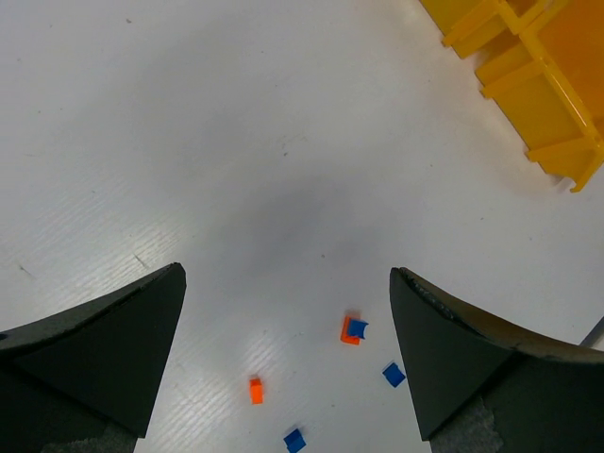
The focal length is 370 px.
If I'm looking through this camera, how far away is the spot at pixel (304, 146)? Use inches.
approx. 13.9 inches

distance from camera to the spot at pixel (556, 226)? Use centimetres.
approx. 42.2 centimetres

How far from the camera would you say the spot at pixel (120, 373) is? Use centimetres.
approx. 9.8 centimetres

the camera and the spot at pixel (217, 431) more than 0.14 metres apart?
yes

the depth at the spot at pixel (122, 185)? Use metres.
approx. 0.312 metres

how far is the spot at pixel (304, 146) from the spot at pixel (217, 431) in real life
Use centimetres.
approx. 27.0 centimetres

